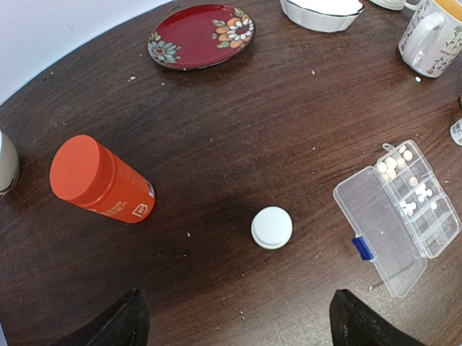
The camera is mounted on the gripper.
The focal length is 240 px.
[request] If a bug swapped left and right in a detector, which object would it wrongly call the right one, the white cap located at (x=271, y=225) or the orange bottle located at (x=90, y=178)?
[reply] the orange bottle
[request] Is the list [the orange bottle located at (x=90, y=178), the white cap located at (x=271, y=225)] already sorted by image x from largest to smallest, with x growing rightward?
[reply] no
